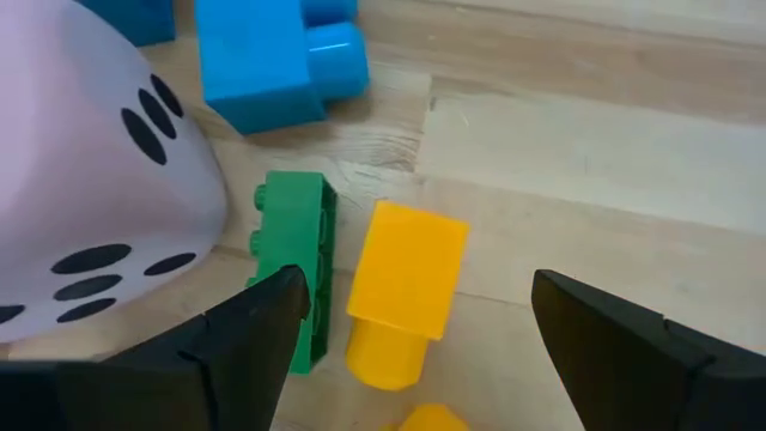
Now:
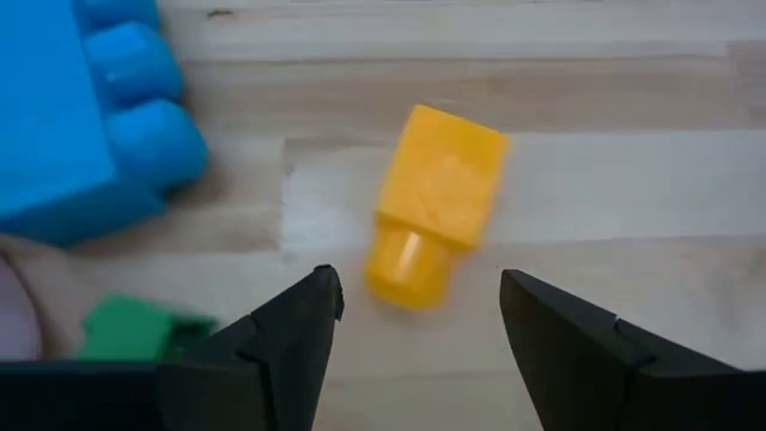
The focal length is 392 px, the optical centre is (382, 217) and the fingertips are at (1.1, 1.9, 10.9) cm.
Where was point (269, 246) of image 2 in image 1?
[406, 167]
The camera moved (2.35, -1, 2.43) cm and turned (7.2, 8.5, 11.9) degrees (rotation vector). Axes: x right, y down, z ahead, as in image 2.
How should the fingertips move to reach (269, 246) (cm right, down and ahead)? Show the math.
Same point in image 1: (406, 167)
Lens distortion: small
Corrected for the turn = (406, 167) rotated by (-7.2, -8.5, -11.9) degrees = (342, 218)
Parallax in x = 342 - 269 = 73 px
Pixels from centre = 342 - 382 = -40 px
Depth = (focal length × move right - pixels from centre × move ahead) / parallax = (392 × 2.35 - (-40) × 2.43) / 73 = (921.2 - (-97.2)) / 73 = 1018.4 / 73 = 14.0 cm
Right of the camera = (x - centre x) × depth / focal length = (269 - 382) × 14.0 / 392 = -4.0 cm
Down from the camera = (y - centre y) × depth / focal length = (246 - 217) × 14.0 / 392 = 1.0 cm
Offset = (right, down, depth) - fingertips = (-4.0, 1.0, 14.0) - (1.1, 1.9, 10.9) = (-5.1, -0.9, 3.1) cm
Is that point where the fingertips would close? no
